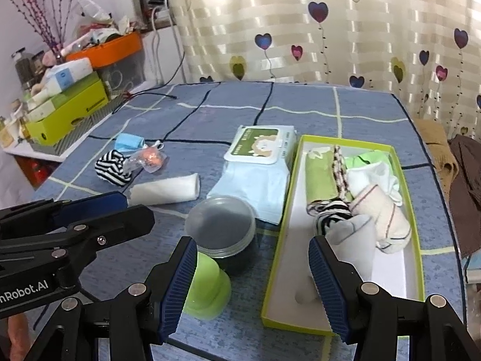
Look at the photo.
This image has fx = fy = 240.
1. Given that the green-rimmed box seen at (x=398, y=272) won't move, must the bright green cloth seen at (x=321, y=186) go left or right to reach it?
right
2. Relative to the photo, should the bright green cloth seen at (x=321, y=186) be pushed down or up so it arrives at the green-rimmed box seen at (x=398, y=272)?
down
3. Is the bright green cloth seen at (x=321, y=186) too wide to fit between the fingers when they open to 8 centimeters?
no
